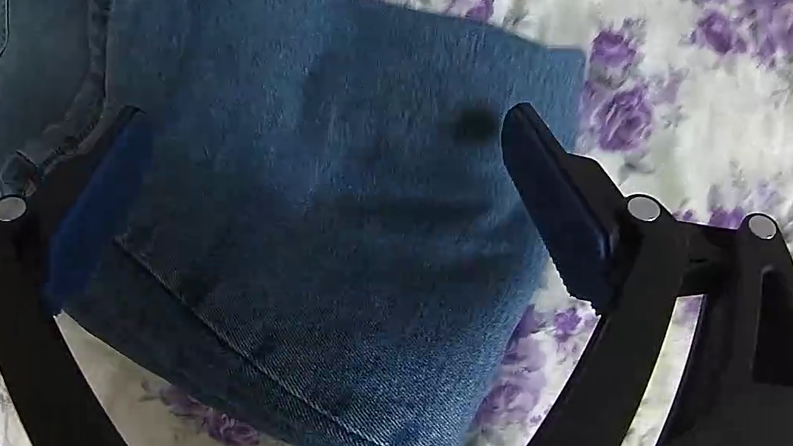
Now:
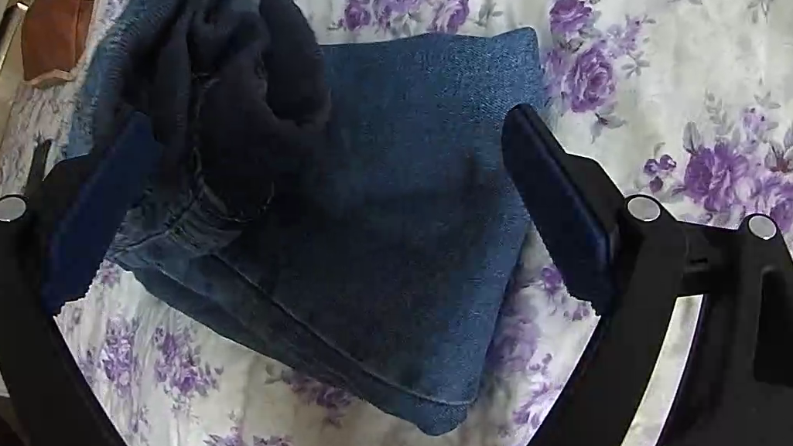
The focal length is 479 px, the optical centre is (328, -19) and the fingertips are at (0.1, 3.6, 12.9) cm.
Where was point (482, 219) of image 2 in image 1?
[500, 255]
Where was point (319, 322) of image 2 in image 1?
[271, 358]
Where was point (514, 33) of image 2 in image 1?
[569, 52]
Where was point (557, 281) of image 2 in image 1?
[568, 325]
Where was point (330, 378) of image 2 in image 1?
[267, 422]
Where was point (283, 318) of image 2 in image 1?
[212, 344]
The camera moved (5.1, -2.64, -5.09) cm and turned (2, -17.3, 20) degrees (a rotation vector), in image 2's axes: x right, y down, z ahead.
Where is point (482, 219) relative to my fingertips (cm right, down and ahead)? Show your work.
Same point in image 1: (500, 255)
Lens distortion: too large to triangulate
Estimated depth ≈ 13.2 cm
Right of the camera ≈ 4.8 cm
Down from the camera ≈ 7.5 cm
From the fingertips = (right, down, depth) − fingertips = (4.8, 7.5, 13.2) − (0.1, 3.6, 12.9) = (4.7, 3.9, 0.3) cm
If I closed now, would that point be between the fingertips? no
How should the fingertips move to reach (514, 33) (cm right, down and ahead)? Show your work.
Same point in image 1: (569, 52)
Lens distortion: large, but it has little effect on this depth
With the camera's turn undone = (569, 52) rotated by (-2, 17.3, -20) degrees = (806, -50)
Parallax in x = 806 − 514 = 292 px
Pixels from centre = 806 − 328 = 478 px
Depth = (focal length × move right − pixels from centre × move ahead) / parallax = (479 × 5.1 − 478 × (-5.09)) / 292 = (2442.9 − (-2433.02)) / 292 = 4875.92 / 292 = 16.7 cm
Right of the camera ≈ 6.9 cm
Down from the camera ≈ 1.9 cm
From the fingertips = (right, down, depth) − fingertips = (6.9, 1.9, 16.7) − (0.1, 3.6, 12.9) = (6.8, -1.7, 3.8) cm
If I closed now, would that point be between the fingertips? no
